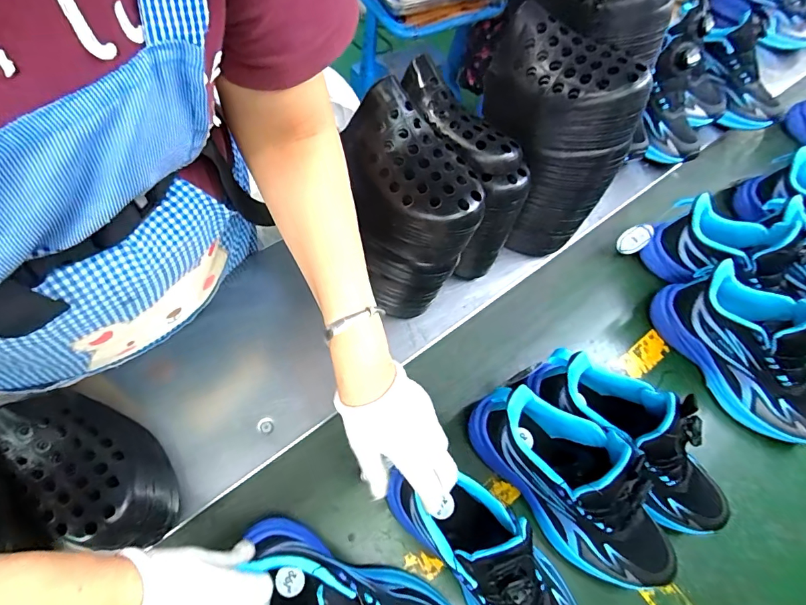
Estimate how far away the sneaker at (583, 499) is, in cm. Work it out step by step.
Opposite edges: (501, 387), (665, 586)
Physical size across the line of sight ≈ 26.2 cm
Apparent size = √((665 − 501)² + (586 − 387)²) = 258 px
Focal length ≈ 430 px
Depth = focal length × physical size / apparent size = 430 × 26.2 / 258 = 43.7 cm
